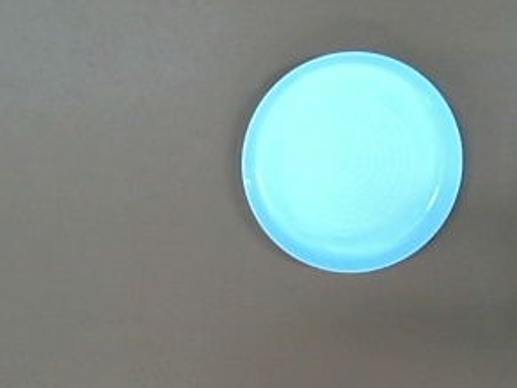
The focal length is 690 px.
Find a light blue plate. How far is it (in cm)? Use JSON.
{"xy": [354, 145], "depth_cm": 59.1}
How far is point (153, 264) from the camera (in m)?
0.62
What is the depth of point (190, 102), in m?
0.59
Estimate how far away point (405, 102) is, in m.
0.58
